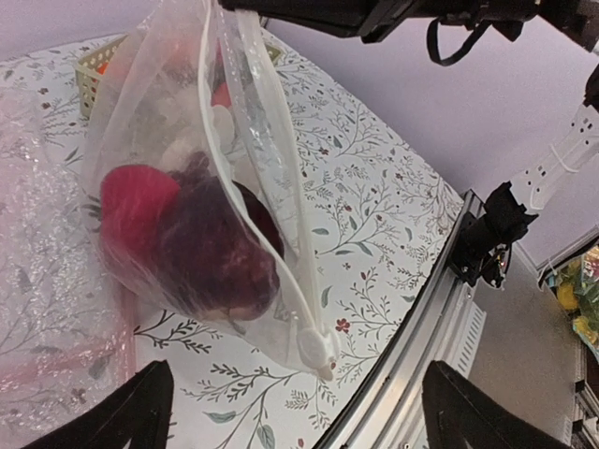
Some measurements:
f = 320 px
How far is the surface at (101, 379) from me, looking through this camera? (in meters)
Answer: ~0.206 m.
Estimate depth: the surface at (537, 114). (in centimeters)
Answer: ~51.5 cm.
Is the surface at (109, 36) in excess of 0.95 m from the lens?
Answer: No.
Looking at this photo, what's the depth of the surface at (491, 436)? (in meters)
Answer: ~0.052 m.
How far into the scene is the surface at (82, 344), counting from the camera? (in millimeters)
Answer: ~214 mm.
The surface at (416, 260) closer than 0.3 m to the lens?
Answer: No.
